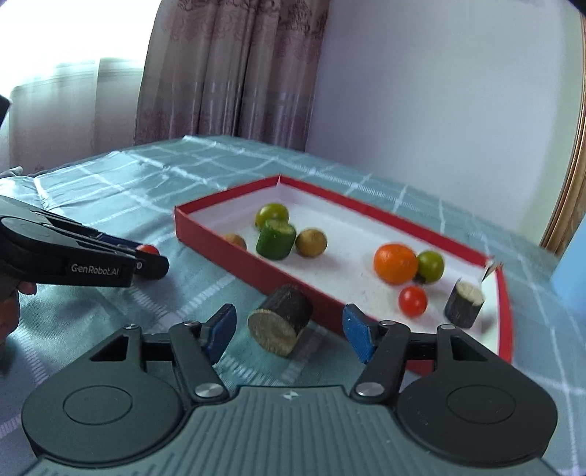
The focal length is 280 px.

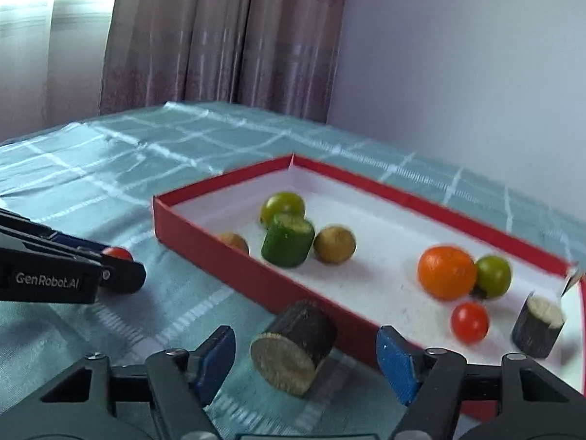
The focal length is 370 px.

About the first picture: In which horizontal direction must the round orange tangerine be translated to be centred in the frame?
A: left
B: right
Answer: A
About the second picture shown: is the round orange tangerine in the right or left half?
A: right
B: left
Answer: A
